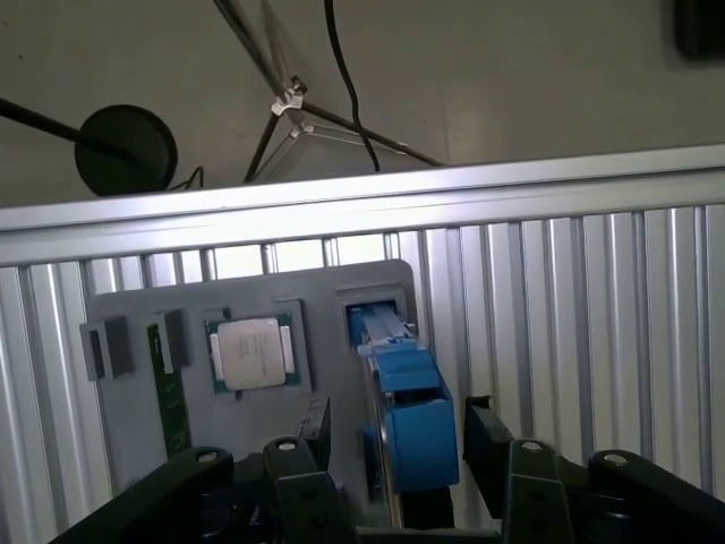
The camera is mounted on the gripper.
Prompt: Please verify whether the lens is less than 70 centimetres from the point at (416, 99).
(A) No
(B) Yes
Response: (A) No

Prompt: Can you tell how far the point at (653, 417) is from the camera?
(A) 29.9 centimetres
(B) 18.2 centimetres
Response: (A) 29.9 centimetres

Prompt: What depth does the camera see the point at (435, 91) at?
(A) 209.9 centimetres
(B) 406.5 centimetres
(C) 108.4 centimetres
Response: (C) 108.4 centimetres

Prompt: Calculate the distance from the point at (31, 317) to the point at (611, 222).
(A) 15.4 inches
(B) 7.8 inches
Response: (A) 15.4 inches

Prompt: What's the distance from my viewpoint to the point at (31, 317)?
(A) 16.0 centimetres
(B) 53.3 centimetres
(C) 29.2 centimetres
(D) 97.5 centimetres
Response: (C) 29.2 centimetres

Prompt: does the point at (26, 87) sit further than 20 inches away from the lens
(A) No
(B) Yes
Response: (B) Yes

